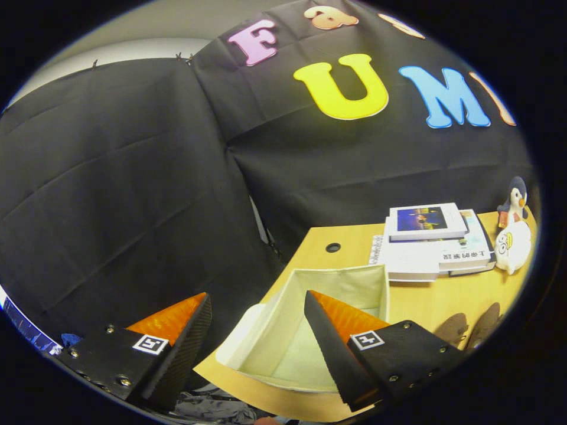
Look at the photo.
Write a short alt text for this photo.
A fisheye view of a two-fingered gripper over a wooden table with an open pale bin, a stack of books and small figures, in front of a black curtain with colourful letters.

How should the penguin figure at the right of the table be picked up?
Grip it gently around the body and lift it straight up so it doesn't knock the white figure beside it.

i need the depth for pixel <105, 307>
The depth of pixel <105, 307> is 35.9 cm.

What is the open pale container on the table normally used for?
Storing and organising small items

I'm checking: pixel <215, 102> further than 50 cm from the camera? (Y/N)
Y

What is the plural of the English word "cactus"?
The plural of "cactus" is "cacti" or "cactuses".

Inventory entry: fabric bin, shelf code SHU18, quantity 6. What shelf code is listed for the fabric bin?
SHU18

So how far away from us is pixel <250, 246> in this picture?
The camera depth at pixel <250, 246> is 100.7 cm.

What distance is the pale fabric storage box at <346, 280> from the camera at?
The pale fabric storage box at <346, 280> lies at roughly 34.6 cm from the camera.

